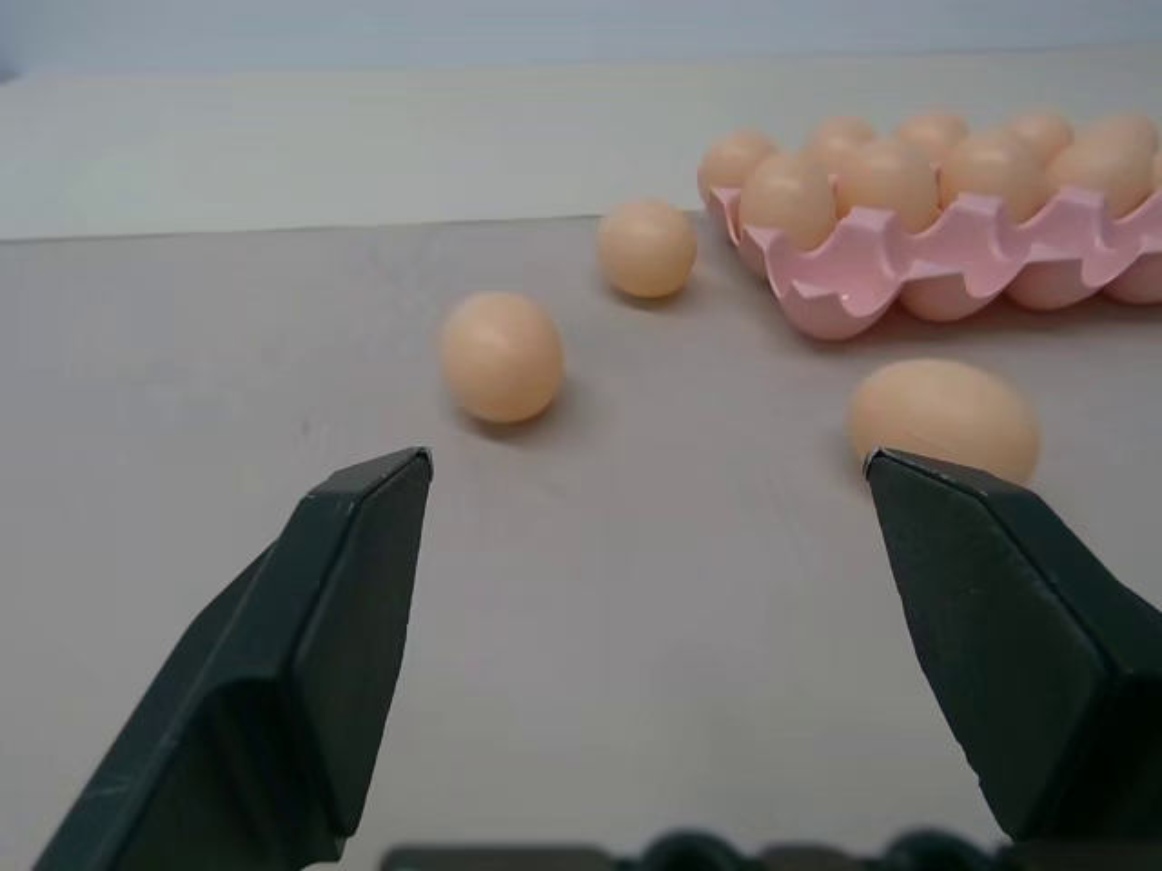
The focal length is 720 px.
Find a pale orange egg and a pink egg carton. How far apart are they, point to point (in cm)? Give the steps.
Pale orange egg: pixel (994, 164), depth ≈ 29.1 cm
Pink egg carton: pixel (1050, 262), depth ≈ 25.2 cm
Difference across the image ≈ 5.0 cm
Depth difference = 29.1 - 25.2 = 3.9 cm
Straight-line distance = √(difference across the image² + depth difference²) = √(5.0² + 3.9²) = 6.3 cm
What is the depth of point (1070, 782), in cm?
6.4
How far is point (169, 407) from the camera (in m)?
0.235
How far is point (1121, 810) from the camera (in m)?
0.062
